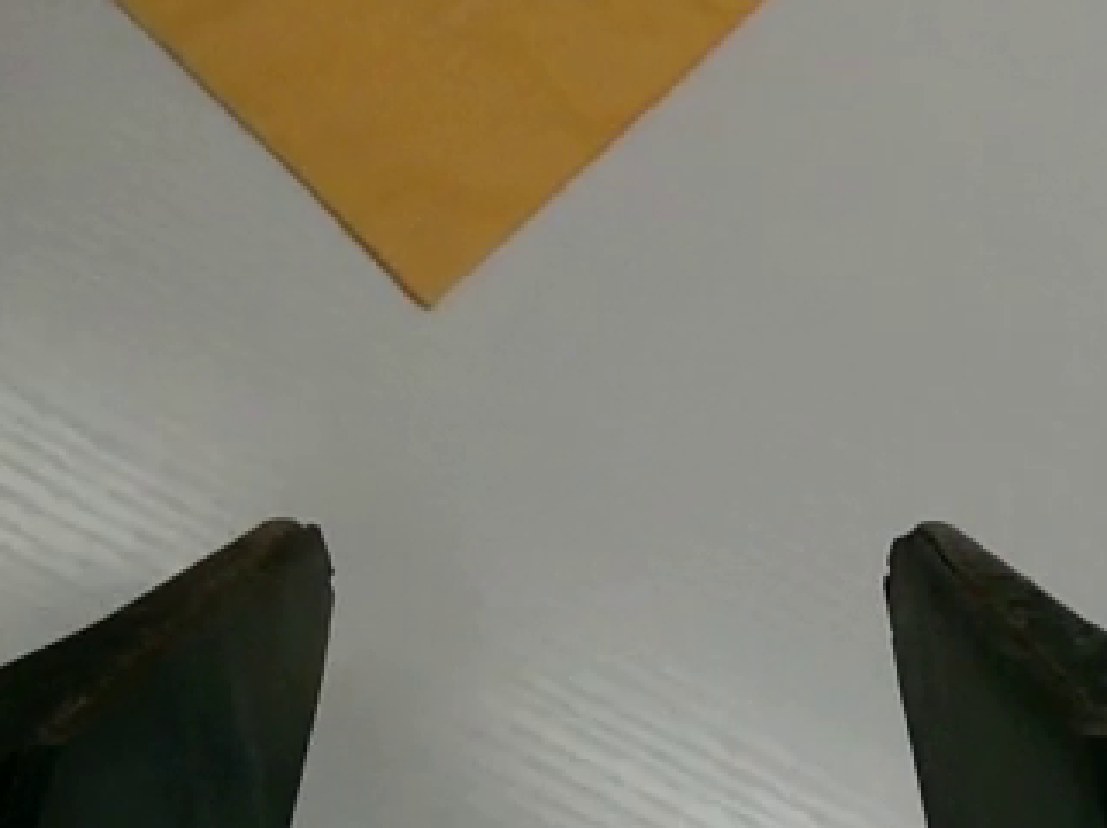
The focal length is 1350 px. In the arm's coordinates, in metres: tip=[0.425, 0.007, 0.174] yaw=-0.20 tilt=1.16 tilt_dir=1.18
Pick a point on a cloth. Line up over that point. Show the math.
Cloth: at (432, 94)
Where the gripper would land: (342, 635)
Error right in the image ≈ 0.013 m
Error up in the image ≈ 0.124 m
Image right, in the arm's axes = (cos(yaw), sin(yaw)) = (cos(-0.20), sin(-0.20)) = (0.980, -0.199)
Image up, in the arm's axes = (-sin(yaw), cos(yaw)) = (0.199, 0.980)
Move = error right * image right + error up * image up = 0.013 * (0.980, -0.199) + 0.124 * (0.199, 0.980) = (0.037, 0.119) m
Goal = tip + move = (0.425, 0.007) + (0.037, 0.119) = (0.462, 0.126) m
Distance to move = sqrt(0.037^2 + 0.119^2) = 0.125 m
Already lined up (within 0.02 m)? 0.125 >= 0.02, so no
